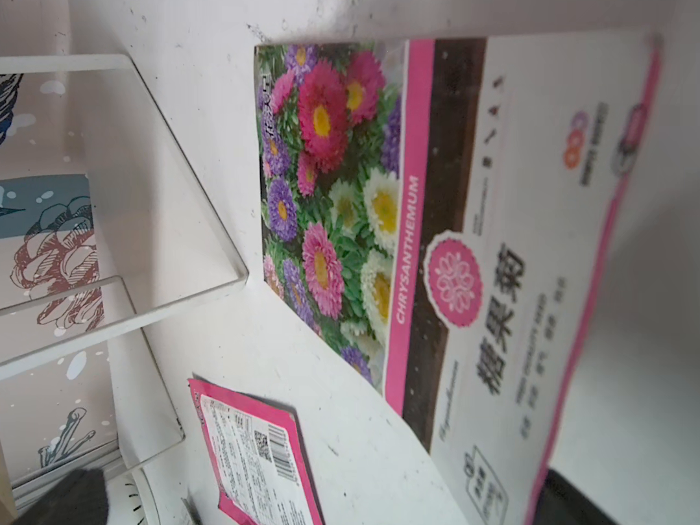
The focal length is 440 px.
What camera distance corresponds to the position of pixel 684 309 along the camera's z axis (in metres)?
0.104

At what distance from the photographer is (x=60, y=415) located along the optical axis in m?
0.794

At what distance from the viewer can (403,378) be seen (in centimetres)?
15.0

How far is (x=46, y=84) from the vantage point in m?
0.505

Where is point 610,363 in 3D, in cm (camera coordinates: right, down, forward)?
(6.4, 2.3, 11.8)

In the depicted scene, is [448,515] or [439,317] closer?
[439,317]

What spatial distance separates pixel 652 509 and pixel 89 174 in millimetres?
603

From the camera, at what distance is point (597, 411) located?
0.406 ft

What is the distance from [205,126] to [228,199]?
44mm

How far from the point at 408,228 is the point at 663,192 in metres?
0.060

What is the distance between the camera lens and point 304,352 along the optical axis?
227 mm

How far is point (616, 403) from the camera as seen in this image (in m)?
0.119

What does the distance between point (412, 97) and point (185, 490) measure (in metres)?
0.519

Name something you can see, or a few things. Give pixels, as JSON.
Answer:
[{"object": "flower packet", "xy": [458, 261]}]

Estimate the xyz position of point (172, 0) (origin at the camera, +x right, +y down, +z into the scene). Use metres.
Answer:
(-0.106, -0.146, 0.245)

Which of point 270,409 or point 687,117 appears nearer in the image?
point 687,117

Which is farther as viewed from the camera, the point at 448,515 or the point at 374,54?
the point at 448,515

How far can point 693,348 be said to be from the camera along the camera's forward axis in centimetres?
10.4
